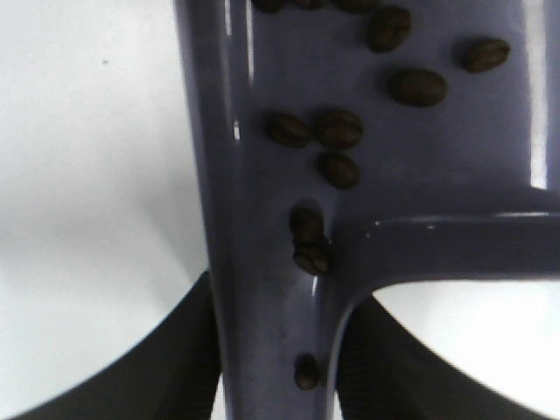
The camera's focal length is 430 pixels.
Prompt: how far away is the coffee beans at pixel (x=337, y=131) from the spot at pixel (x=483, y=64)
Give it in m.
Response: 0.032 metres or so.

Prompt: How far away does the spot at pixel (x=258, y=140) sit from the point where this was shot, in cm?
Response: Around 9.9 centimetres.

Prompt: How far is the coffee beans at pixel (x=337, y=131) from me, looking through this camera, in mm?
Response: Around 95 millimetres.

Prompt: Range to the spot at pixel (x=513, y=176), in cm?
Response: Estimated at 10.5 centimetres.

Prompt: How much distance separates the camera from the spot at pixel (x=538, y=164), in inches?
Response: That's 4.1 inches.

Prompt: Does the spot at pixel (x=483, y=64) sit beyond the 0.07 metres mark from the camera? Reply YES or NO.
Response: YES

